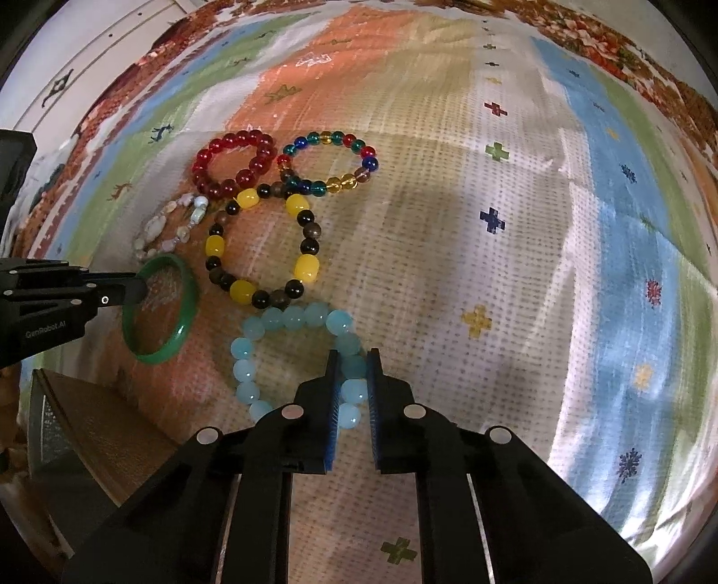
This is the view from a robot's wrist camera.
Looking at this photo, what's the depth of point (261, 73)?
approx. 21.5 cm
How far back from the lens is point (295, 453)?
approx. 6.4 cm
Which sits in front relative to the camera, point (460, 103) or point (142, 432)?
point (142, 432)
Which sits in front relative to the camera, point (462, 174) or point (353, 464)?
point (353, 464)
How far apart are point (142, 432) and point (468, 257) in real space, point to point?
approx. 21.1 cm
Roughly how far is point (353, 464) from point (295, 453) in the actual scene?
approx. 5.5 cm
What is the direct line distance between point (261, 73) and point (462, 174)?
approx. 24.9 cm
